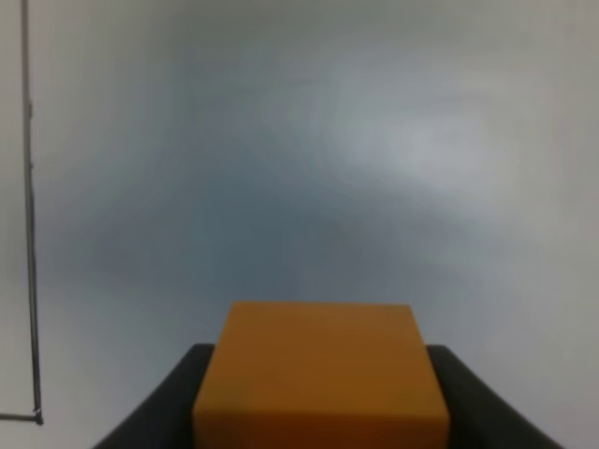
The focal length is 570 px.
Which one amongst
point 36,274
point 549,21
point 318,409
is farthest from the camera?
point 36,274

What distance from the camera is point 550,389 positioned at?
21.2 cm

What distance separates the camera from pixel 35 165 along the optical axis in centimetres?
19.6

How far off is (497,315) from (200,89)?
13.0cm

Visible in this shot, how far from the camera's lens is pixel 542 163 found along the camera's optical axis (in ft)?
0.631

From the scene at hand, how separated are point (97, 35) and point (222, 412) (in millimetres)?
142

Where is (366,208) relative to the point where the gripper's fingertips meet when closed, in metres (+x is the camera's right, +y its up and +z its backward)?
(0.018, 0.037, -0.074)

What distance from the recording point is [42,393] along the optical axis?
21.8 cm

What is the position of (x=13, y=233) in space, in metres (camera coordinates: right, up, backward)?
(-0.103, -0.002, -0.202)

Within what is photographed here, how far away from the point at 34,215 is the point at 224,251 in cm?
6.7

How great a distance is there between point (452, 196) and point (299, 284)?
6.2cm

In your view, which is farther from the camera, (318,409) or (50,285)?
(50,285)

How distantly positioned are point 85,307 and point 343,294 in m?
0.094

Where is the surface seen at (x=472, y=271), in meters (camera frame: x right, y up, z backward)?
(0.059, -0.015, -0.201)

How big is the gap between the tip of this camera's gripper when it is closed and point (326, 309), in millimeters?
13

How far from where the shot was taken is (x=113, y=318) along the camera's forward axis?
0.209 m

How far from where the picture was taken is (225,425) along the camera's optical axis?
9.2cm

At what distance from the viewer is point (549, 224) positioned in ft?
0.647

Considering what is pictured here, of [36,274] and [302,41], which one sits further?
[36,274]

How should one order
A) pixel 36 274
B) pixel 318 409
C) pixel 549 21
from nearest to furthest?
pixel 318 409 → pixel 549 21 → pixel 36 274

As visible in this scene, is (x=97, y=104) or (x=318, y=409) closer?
(x=318, y=409)

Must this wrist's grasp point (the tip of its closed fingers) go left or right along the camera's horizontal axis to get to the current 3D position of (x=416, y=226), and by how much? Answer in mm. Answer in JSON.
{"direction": "right", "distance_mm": 36}

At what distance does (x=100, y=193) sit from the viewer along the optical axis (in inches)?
7.79

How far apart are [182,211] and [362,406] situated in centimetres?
12.3

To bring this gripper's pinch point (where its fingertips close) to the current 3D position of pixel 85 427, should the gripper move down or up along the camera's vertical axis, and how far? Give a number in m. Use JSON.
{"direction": "down", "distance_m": 0.047}

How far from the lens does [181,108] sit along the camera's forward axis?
19.1 centimetres

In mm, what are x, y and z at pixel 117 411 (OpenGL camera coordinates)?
(-71, -70, -219)
